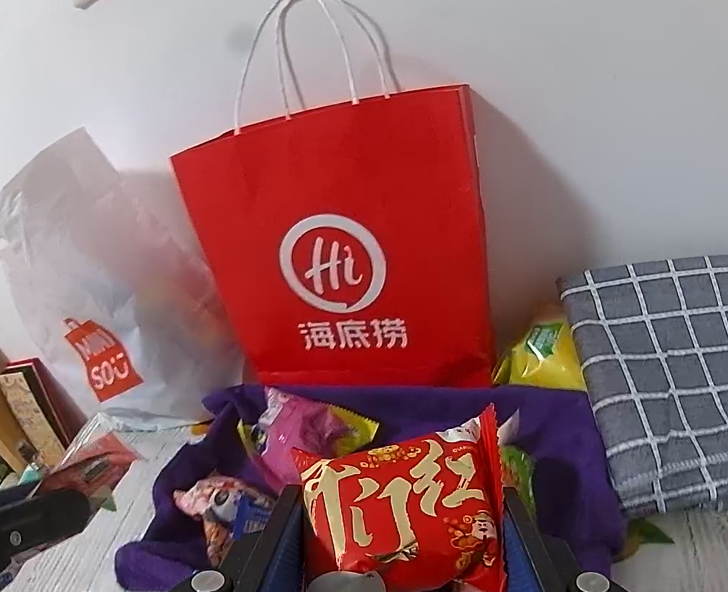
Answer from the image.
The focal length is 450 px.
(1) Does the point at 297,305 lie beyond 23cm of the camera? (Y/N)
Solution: Y
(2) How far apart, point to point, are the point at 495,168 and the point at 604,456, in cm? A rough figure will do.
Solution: As the crow flies, the point at 495,168 to the point at 604,456 is 26cm.
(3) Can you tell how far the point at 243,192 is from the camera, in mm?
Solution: Measured from the camera, the point at 243,192 is 329mm away.
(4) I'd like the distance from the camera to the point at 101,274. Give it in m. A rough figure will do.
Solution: The camera sees the point at 101,274 at a depth of 0.35m.
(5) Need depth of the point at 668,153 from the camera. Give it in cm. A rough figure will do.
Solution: The distance from the camera to the point at 668,153 is 33cm.
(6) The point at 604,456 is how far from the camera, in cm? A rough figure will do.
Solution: Looking through the camera, the point at 604,456 is about 27cm away.
